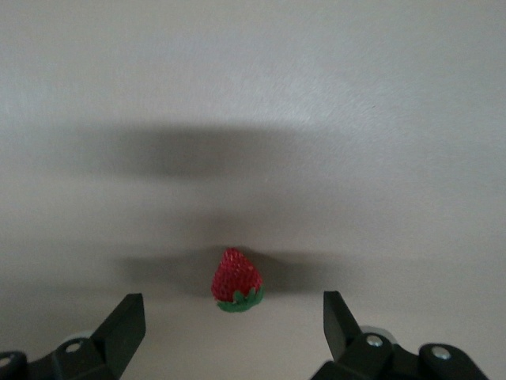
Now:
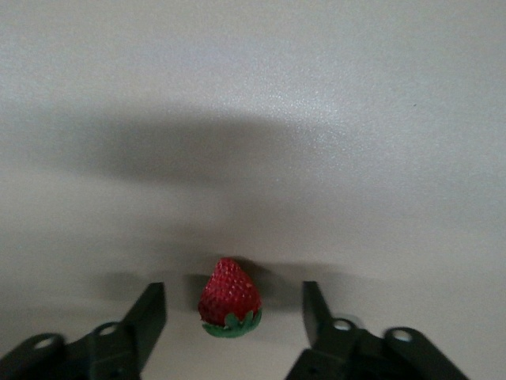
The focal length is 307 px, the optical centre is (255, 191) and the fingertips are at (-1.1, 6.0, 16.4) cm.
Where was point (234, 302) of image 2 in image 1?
[240, 282]
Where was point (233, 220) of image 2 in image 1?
[234, 213]
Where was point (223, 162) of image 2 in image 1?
[222, 166]
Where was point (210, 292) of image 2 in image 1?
[219, 276]
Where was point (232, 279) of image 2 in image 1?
[236, 264]
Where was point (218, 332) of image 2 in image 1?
[229, 307]
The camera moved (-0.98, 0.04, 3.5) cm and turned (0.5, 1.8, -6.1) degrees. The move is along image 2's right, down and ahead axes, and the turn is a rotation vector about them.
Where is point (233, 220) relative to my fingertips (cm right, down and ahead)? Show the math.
Match in image 1: (234, 213)
Lens distortion: small, but the shift is too small to rely on once the turn is undone
Depth ≈ 15.3 cm
Right of the camera = (x − centre x) × depth / focal length = (233 − 255) × 15.3 / 307 = -1.1 cm
Down from the camera = (y − centre y) × depth / focal length = (220 − 191) × 15.3 / 307 = 1.4 cm
Offset = (right, down, depth) − fingertips = (-1.1, 1.4, 15.3) − (-1.1, 6.0, 16.4) = (0.0, -4.6, -1.1) cm
Between the fingers? no
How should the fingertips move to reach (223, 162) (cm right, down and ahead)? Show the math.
Match in image 1: (222, 166)
Lens distortion: small
Corrected for the turn = (222, 166) rotated by (-0.5, -1.8, 6.1) degrees = (215, 165)
Parallax in x = 215 − 223 = -8 px, too small to triangulate
Depth ≈ 14.9 cm
Right of the camera = (x − centre x) × depth / focal length = (223 − 255) × 14.9 / 307 = -1.6 cm
Down from the camera = (y − centre y) × depth / focal length = (162 − 191) × 14.9 / 307 = -1.4 cm
Offset = (right, down, depth) − fingertips = (-1.6, -1.4, 14.9) − (-1.1, 6.0, 16.4) = (-0.5, -7.4, -1.5) cm
Between the fingers? no
